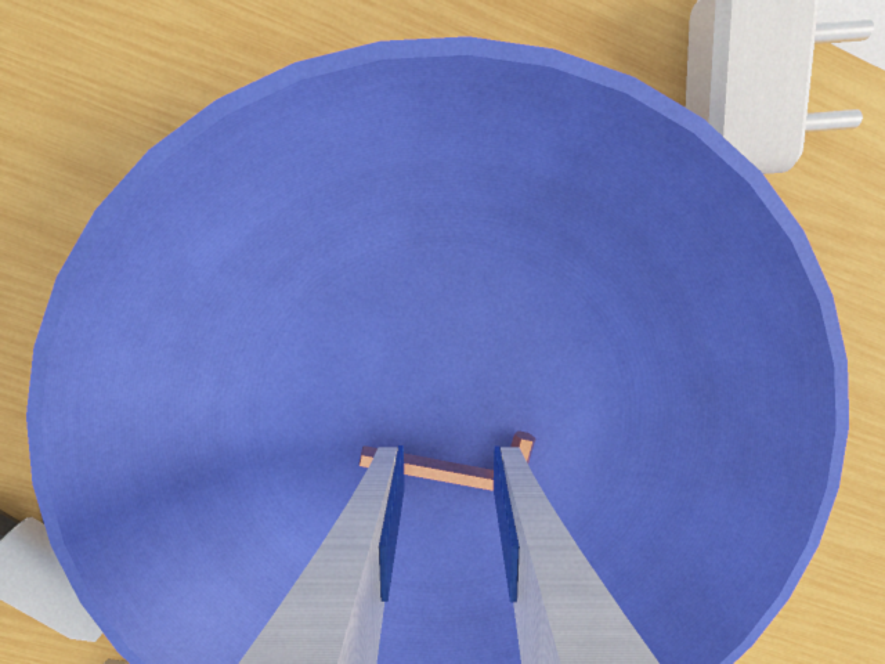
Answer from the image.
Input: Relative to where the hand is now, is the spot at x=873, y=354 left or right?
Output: right
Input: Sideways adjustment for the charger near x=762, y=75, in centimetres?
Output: 6.8 centimetres to the right
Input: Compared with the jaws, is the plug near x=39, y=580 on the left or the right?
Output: left
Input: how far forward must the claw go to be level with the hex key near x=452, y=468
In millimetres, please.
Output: roughly 6 millimetres
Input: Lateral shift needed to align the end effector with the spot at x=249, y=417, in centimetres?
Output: 5.4 centimetres to the left
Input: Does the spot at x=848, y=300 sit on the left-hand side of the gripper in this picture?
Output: no
